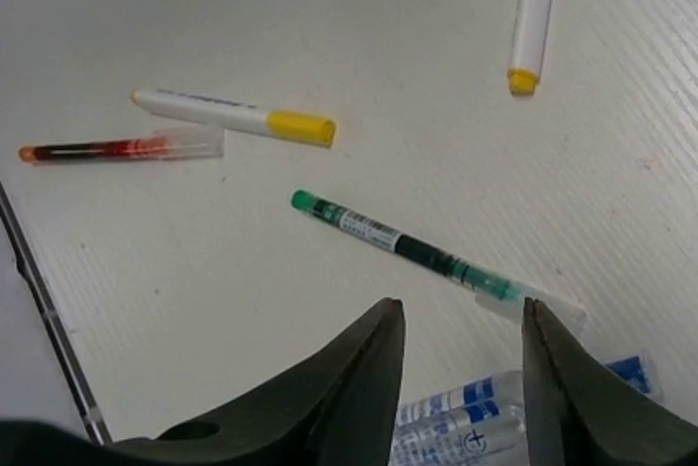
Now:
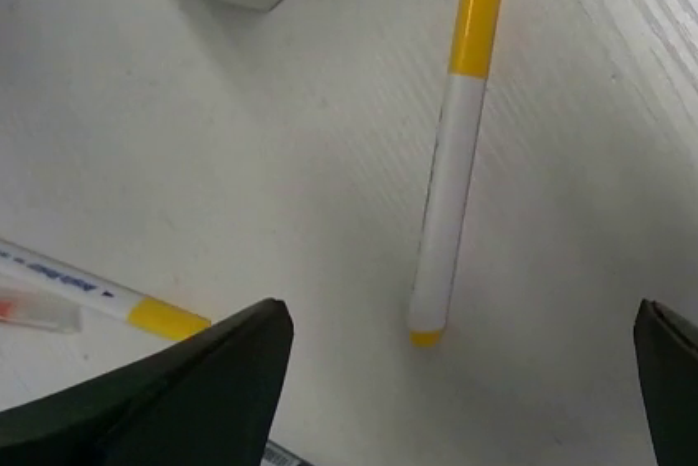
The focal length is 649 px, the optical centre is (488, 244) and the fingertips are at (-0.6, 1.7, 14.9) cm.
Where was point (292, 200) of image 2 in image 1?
[413, 2]
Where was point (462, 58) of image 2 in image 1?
out of view
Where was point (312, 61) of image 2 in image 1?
out of view
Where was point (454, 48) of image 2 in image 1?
out of view
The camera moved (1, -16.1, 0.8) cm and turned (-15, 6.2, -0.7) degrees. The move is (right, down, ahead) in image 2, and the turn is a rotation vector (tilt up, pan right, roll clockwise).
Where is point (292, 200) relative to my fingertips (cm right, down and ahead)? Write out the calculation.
Match in image 1: (413, 2)
Lens distortion: small
With the camera's turn undone = (413, 2) rotated by (15, -6.2, 0.7) degrees = (328, -228)
Parallax in y = -228 - 200 = -428 px
Pixels from centre = -228 - 244 = -472 px
Depth = (focal length · move down - pixels from centre · move ahead) / parallax = (649 · (-16.1) - (-472) · 0.8) / (-428) = (-10448.9 - (-377.6)) / (-428) = -10071.3 / (-428) = 23.5 cm
Right of the camera = (x - centre x) · depth / focal length = (292 - 488) · 23.5 / 649 = -7.1 cm
Down from the camera = (y - centre y) · depth / focal length = (200 - 244) · 23.5 / 649 = -1.6 cm
From the fingertips = (right, down, depth) - fingertips = (-7.1, -1.6, 23.5) - (-0.6, 1.7, 14.9) = (-6.5, -3.3, 8.6) cm
Would closing now pinch that exact spot? no
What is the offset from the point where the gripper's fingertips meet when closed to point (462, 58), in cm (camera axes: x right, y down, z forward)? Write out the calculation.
Match in image 1: out of view, so can't triangulate
Depth by eye ≈ 20.2 cm
Right of the camera = (x - centre x) · depth / focal length = (462 - 488) · 20.2 / 649 = -0.8 cm
Down from the camera = (y - centre y) · depth / focal length = (58 - 244) · 20.2 / 649 = -5.8 cm
From the fingertips = (right, down, depth) - fingertips = (-0.8, -5.8, 20.2) - (-0.6, 1.7, 14.9) = (-0.2, -7.5, 5.3) cm
Would closing now pinch that exact spot? no
